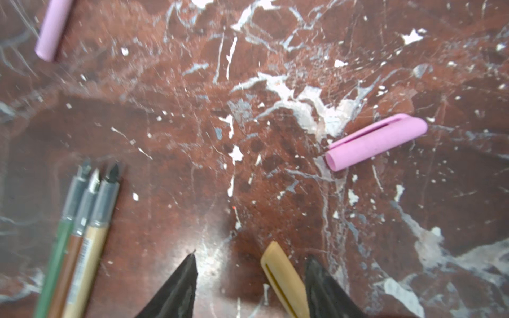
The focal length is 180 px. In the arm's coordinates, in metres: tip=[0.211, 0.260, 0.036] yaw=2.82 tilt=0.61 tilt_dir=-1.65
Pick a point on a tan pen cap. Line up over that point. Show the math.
Tan pen cap: at (281, 275)
Going straight down, the gripper lands at: (252, 244)
Gap right in the picture ≈ 0.018 m
Gap up in the picture ≈ -0.016 m
Picture right, in the arm's axes = (cos(yaw), sin(yaw)) = (cos(2.82), sin(2.82)) = (-0.949, 0.316)
Picture up, in the arm's axes = (-sin(yaw), cos(yaw)) = (-0.316, -0.949)
Move = gap right × picture right + gap up × picture up = 0.018 × (-0.949, 0.316) + (-0.016) × (-0.316, -0.949) = (-0.012, 0.021) m
Goal = tip + move = (0.211, 0.260) + (-0.012, 0.021) = (0.199, 0.281) m
Distance to move = √((-0.012)² + 0.021²) = 0.024 m
Already lined up (within 0.02 m)? 0.024 ≥ 0.02, so no
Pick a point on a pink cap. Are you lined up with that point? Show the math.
Pink cap: at (376, 142)
Going straight down, the gripper lands at: (252, 244)
Gap right in the picture ≈ 0.077 m
Gap up in the picture ≈ 0.063 m
Picture right, in the arm's axes = (cos(yaw), sin(yaw)) = (cos(2.82), sin(2.82)) = (-0.949, 0.316)
Picture up, in the arm's axes = (-sin(yaw), cos(yaw)) = (-0.316, -0.949)
Move = gap right × picture right + gap up × picture up = 0.077 × (-0.949, 0.316) + 0.063 × (-0.316, -0.949) = (-0.093, -0.035) m
Goal = tip + move = (0.211, 0.260) + (-0.093, -0.035) = (0.118, 0.225) m
Distance to move = √((-0.093)² + (-0.035)²) = 0.099 m
Lined up (within 0.02 m)? 0.099 ≥ 0.02, so no
